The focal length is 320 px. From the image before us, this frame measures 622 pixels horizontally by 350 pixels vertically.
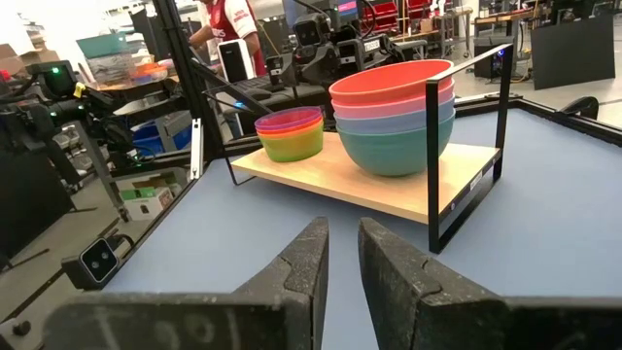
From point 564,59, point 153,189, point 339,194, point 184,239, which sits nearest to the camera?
point 339,194

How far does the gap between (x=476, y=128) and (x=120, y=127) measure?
2.720ft

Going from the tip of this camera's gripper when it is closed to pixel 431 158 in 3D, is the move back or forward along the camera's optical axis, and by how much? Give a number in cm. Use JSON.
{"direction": "forward", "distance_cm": 17.2}

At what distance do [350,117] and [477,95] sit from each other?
21.76 inches

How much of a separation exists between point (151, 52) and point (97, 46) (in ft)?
1.655

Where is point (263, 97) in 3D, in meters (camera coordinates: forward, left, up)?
(1.030, 0.168, 0.262)

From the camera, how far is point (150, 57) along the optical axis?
7.925 feet

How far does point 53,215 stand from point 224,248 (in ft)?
11.254

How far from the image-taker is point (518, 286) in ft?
0.889

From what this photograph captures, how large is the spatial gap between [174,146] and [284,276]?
95.84 inches

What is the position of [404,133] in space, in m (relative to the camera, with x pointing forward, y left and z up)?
(0.334, -0.096, 0.047)

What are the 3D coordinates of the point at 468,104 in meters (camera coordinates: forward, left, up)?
(0.720, -0.357, 0.169)

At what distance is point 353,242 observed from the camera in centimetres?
37.3

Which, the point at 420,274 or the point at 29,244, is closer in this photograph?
the point at 420,274

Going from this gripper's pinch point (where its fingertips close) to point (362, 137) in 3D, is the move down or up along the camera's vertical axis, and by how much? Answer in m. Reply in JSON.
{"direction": "up", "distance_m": 0.064}

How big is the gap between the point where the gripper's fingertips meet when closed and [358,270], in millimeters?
236

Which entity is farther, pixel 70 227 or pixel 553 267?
pixel 70 227

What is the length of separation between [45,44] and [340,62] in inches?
152.40

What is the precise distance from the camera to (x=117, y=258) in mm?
415

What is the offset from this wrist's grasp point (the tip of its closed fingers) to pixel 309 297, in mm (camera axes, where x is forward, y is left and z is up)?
(-51, 12, -4)

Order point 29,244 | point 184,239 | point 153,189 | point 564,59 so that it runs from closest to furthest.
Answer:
point 184,239 → point 153,189 → point 29,244 → point 564,59

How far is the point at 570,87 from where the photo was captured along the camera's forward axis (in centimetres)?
303.1

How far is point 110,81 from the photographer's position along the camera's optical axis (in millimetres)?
2178

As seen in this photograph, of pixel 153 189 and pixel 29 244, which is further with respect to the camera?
pixel 29 244

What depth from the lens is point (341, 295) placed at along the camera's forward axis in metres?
0.303

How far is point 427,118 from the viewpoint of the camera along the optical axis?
266 millimetres

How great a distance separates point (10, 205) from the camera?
2524mm
